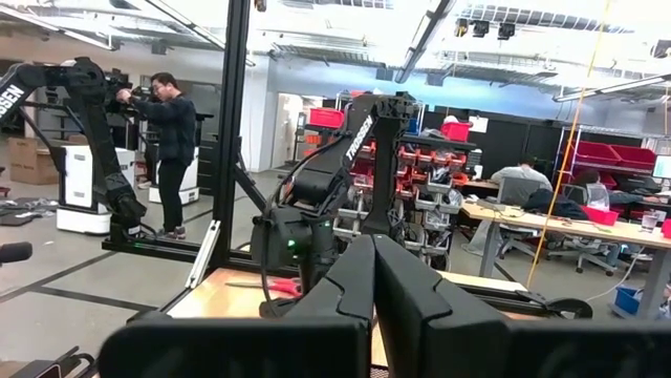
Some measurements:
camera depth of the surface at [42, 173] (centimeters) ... 385.1
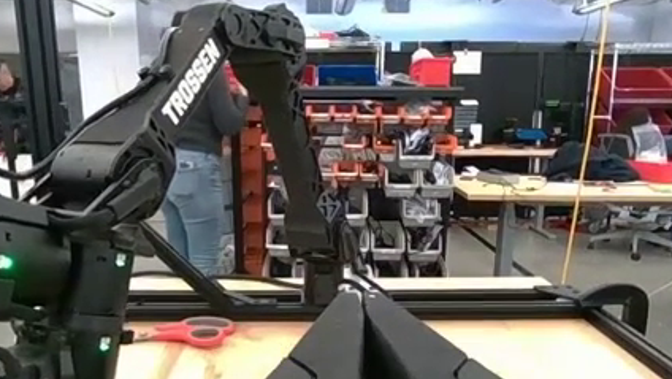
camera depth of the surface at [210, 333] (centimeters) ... 63.5
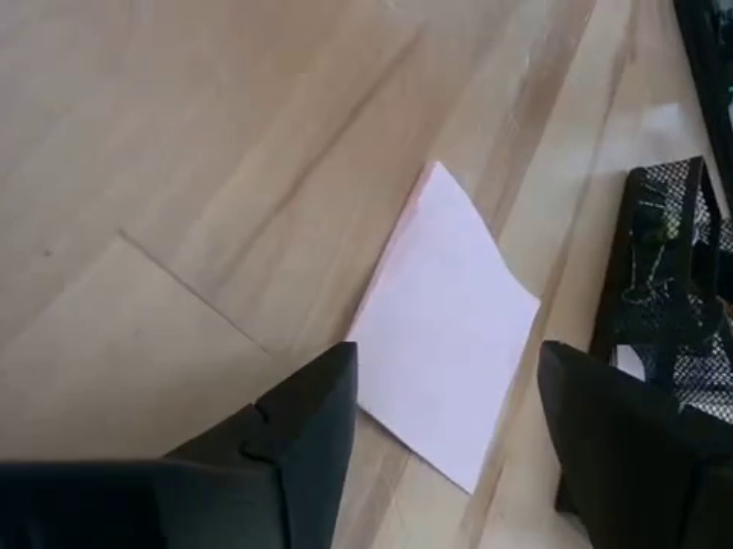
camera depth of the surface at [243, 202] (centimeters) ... 8.6
